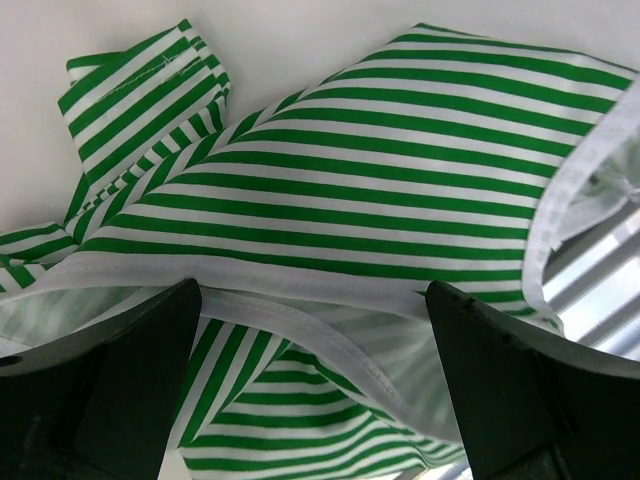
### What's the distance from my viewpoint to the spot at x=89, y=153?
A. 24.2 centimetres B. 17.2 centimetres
B

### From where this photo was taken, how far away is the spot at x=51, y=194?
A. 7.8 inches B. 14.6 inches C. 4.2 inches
A

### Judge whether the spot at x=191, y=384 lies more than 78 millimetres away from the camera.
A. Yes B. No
A

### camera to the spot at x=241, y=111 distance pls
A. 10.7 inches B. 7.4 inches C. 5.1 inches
B

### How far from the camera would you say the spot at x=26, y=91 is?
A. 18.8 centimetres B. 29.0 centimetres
A

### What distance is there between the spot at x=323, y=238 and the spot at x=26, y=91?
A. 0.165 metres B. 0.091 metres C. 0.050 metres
A

